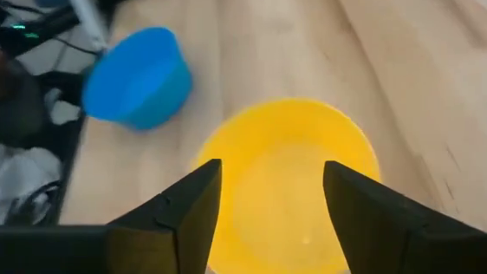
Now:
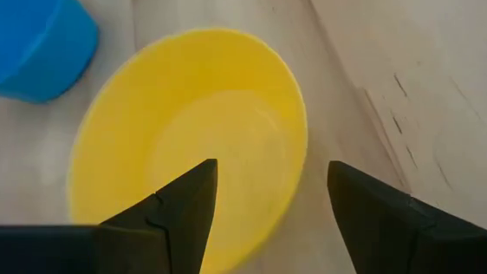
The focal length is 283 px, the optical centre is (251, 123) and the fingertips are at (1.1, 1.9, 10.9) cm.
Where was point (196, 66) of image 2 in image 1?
[282, 123]
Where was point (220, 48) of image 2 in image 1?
[305, 114]
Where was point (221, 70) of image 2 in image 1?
[302, 128]
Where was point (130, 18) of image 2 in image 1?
[218, 70]
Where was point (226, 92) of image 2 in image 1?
[302, 144]
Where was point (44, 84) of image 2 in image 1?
[148, 118]
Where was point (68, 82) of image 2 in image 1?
[163, 118]
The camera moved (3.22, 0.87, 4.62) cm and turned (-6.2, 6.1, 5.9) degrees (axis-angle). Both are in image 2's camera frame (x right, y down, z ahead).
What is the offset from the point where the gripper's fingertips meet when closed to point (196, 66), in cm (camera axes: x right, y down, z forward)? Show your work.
Match in image 1: (282, 123)
Lens distortion: small
Corrected for the turn = (282, 123) rotated by (6.2, -6.1, -5.9) degrees = (250, 91)
Disparity in x = 250 − 196 = 54 px
Pixels from centre = 250 − 251 = -1 px
Depth = (focal length × move right − pixels from centre × move ahead) / disparity = (283 × 3.22 − (-1) × 4.62) / 54 = (911.26 − (-4.62)) / 54 = 915.88 / 54 = 17.0 cm
Right of the camera = (x − centre x) × depth / focal length = (196 − 251) × 17.0 / 283 = -3.3 cm
Down from the camera = (y − centre y) × depth / focal length = (66 − 123) × 17.0 / 283 = -3.4 cm
From the fingertips = (right, down, depth) − fingertips = (-3.3, -3.4, 17.0) − (1.1, 1.9, 10.9) = (-4.4, -5.3, 6.1) cm
Between the fingers? no
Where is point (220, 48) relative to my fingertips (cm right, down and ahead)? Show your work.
Match in image 1: (305, 114)
Lens distortion: small
Corrected for the turn = (305, 114) rotated by (6.2, -6.1, -5.9) degrees = (272, 80)
Disparity in x = 272 − 220 = 52 px
Pixels from centre = 272 − 251 = 21 px
Depth = (focal length × move right − pixels from centre × move ahead) / disparity = (283 × 3.22 − 21 × 4.62) / 52 = (911.26 − 97.02) / 52 = 814.24 / 52 = 15.7 cm
Right of the camera = (x − centre x) × depth / focal length = (220 − 251) × 15.7 / 283 = -1.7 cm
Down from the camera = (y − centre y) × depth / focal length = (48 − 123) × 15.7 / 283 = -4.2 cm
From the fingertips = (right, down, depth) − fingertips = (-1.7, -4.2, 15.7) − (1.1, 1.9, 10.9) = (-2.8, -6.1, 4.8) cm
Between the fingers? no
